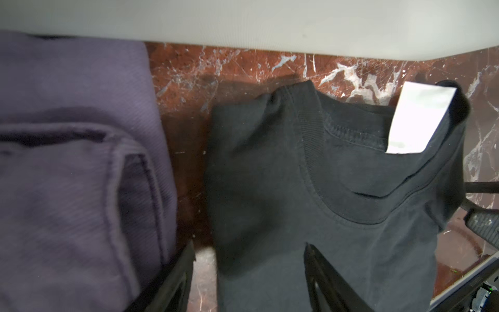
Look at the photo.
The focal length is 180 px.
Question: Down or up in the picture: which way must the white neck tag near (425, 100) go to end up at the cloth near (304, 180)?
Answer: Down

Question: Based on this photo, does the end effector appear right of the white neck tag near (425, 100)?
Answer: No

Question: Given that the white neck tag near (425, 100) won't move, must the cloth near (304, 180) go left or right to reach it?
Answer: Right

